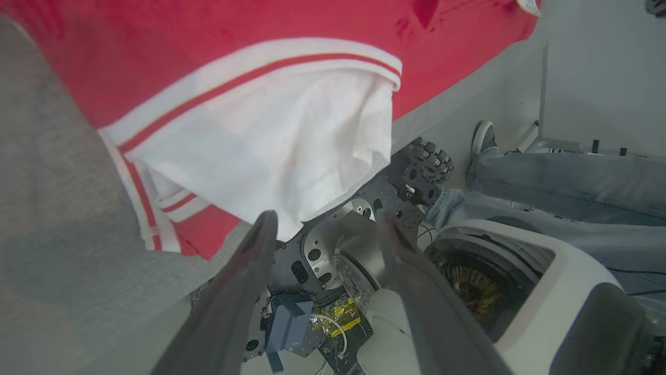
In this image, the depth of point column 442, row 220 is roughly 68.7 cm.
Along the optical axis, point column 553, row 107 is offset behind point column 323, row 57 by 95.2 cm.
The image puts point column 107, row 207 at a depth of 12.0 cm.
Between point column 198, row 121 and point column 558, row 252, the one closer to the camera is point column 198, row 121.
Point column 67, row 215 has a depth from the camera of 11.1 cm.
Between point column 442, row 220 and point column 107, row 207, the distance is 69.8 cm.
